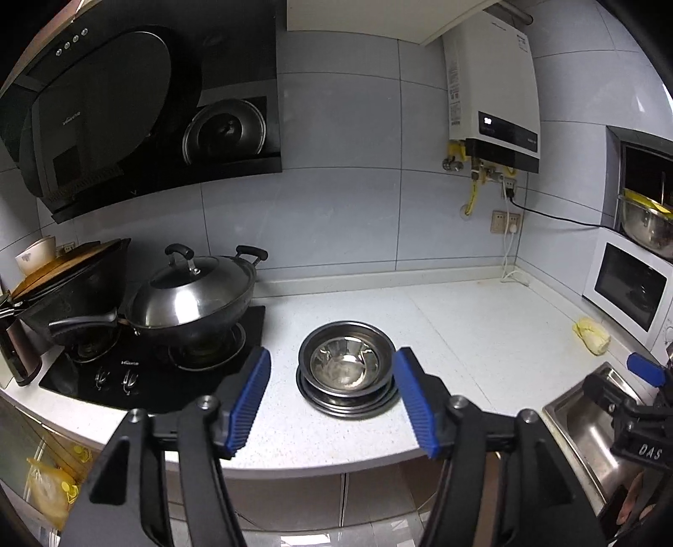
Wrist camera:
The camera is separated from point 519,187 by 0.793 meters.
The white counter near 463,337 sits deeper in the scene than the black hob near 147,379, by 0.142 meters.
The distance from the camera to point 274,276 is 0.835 meters.
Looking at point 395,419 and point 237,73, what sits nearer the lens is point 395,419.
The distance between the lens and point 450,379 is 0.460 meters.
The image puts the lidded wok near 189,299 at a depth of 0.431 meters.
